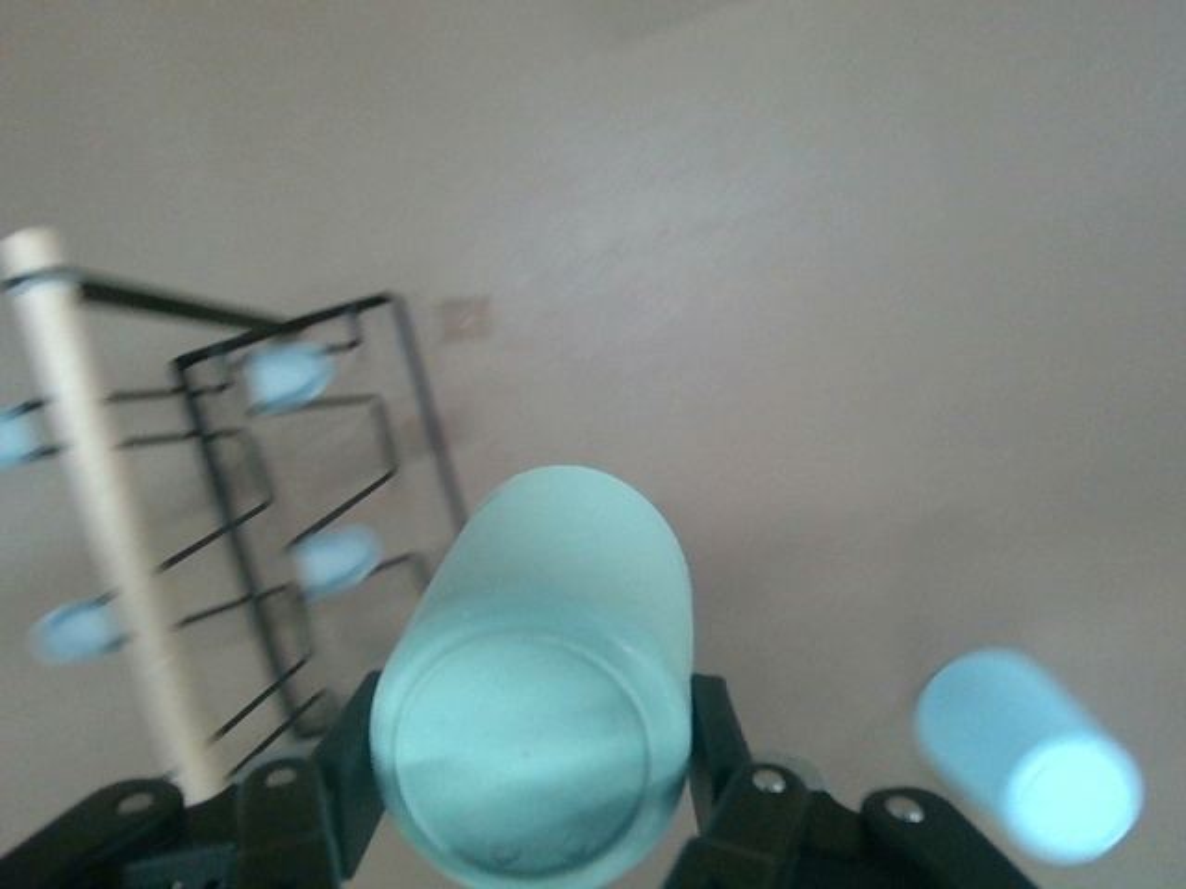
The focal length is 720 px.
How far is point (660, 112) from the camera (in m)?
0.378
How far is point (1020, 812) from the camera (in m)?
0.314
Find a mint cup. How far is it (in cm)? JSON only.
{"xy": [538, 715], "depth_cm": 11.5}
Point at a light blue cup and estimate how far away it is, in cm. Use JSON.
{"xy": [1029, 778], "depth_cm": 31.1}
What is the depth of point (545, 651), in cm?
11.5
